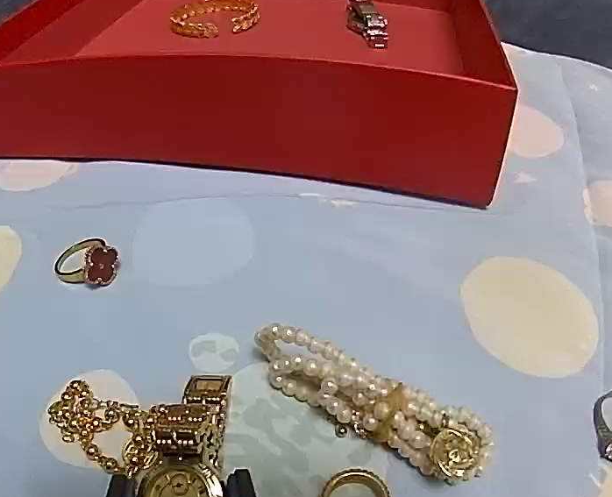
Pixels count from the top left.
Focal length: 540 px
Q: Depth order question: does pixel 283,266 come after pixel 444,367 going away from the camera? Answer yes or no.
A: yes
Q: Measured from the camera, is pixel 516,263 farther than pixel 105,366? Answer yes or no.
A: yes
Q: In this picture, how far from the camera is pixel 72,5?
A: 0.298 meters
